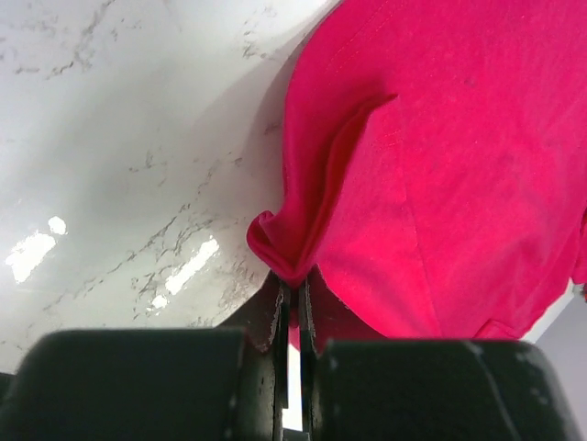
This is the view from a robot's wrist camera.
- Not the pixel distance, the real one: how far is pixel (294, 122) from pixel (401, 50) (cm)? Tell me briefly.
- Estimated: 6.3 centimetres.
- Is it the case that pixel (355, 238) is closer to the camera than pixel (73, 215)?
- Nope.
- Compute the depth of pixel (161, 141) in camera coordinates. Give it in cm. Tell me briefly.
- It's 12.7 centimetres away.
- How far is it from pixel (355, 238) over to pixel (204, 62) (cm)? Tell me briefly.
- It comes to 11.2 centimetres.
